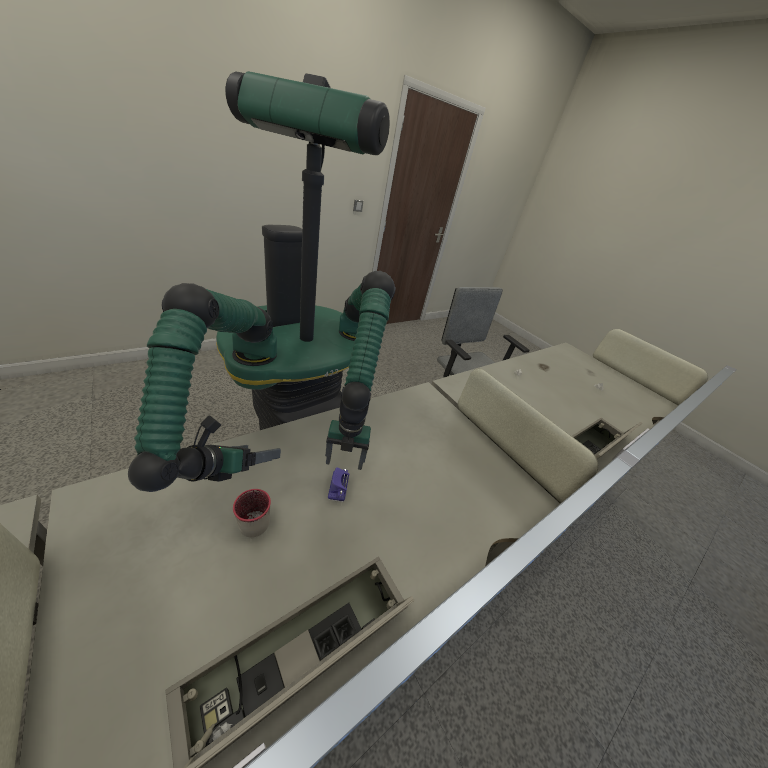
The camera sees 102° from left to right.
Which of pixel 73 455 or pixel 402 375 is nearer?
pixel 73 455

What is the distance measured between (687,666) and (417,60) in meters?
3.891

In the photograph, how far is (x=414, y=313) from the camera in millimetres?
3765

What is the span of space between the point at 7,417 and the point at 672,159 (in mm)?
5160

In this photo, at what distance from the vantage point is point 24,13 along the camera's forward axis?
1310 millimetres

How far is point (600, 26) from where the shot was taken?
270.8cm

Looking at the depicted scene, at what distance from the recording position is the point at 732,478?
2580 millimetres

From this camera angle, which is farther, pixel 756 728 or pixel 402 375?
pixel 402 375

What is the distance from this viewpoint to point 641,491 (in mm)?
2262

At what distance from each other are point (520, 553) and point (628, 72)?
4213 mm

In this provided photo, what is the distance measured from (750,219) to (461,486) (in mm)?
3278

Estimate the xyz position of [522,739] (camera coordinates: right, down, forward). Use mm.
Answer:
(514, 1320, 1143)

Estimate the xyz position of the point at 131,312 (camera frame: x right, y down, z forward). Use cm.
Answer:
(-176.9, -50.1, 215.6)

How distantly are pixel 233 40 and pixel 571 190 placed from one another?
127.81 inches

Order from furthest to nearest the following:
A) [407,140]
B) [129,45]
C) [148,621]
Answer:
[407,140] → [129,45] → [148,621]

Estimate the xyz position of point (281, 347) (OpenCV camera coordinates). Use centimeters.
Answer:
(-34.9, -12.4, 104.7)

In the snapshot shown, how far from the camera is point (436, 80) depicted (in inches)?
92.52

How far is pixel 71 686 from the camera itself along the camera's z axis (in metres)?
0.557

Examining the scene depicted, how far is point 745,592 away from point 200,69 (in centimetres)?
424.8

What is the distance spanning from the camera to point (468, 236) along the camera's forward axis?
349.6 centimetres

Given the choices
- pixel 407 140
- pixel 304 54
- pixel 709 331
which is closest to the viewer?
pixel 304 54

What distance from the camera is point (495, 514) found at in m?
1.006

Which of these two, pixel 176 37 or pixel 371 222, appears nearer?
pixel 176 37
